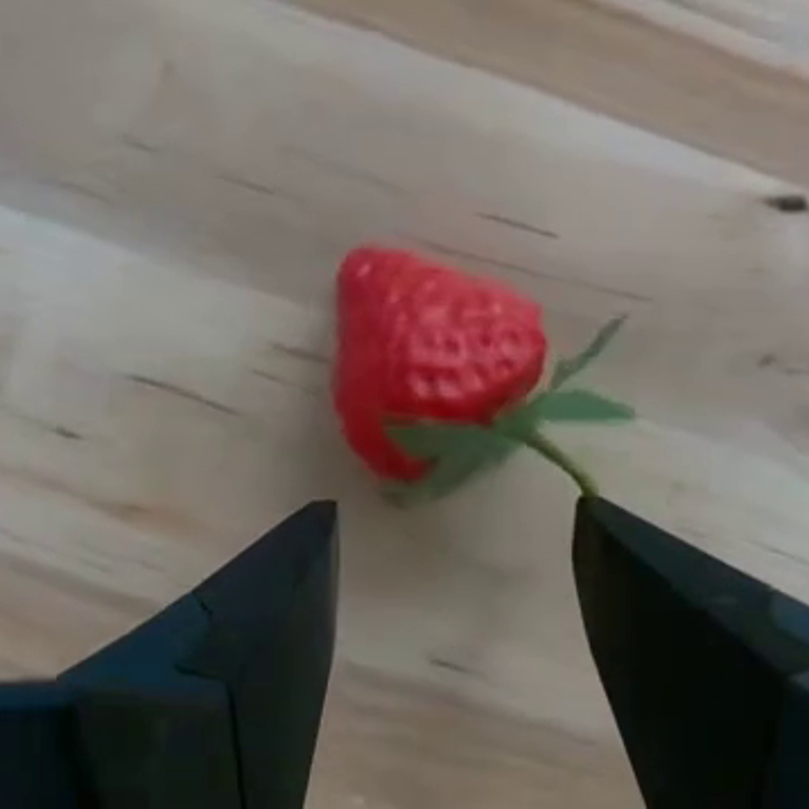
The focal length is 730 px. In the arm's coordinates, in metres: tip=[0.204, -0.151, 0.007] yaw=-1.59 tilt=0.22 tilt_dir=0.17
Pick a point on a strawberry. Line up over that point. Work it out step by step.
Strawberry: at (439, 364)
Going straight down, the gripper lands at: (460, 491)
Offset right in the picture ≈ -0.004 m
Offset up in the picture ≈ 0.024 m
Picture right, in the arm's axes = (cos(yaw), sin(yaw)) = (cos(-1.59), sin(-1.59)) = (-0.019, -1.000)
Picture up, in the arm's axes = (-sin(yaw), cos(yaw)) = (1.000, -0.019)
Move = offset right × picture right + offset up × picture up = -0.004 × (-0.019, -1.000) + 0.024 × (1.000, -0.019) = (0.024, 0.004) m
New position = tip + move = (0.204, -0.151) + (0.024, 0.004) = (0.228, -0.147) m
Length of the move = √(0.024² + 0.004²) = 0.024 m
Lined up before moving (within 0.02 m)? 0.024 ≥ 0.02, so no
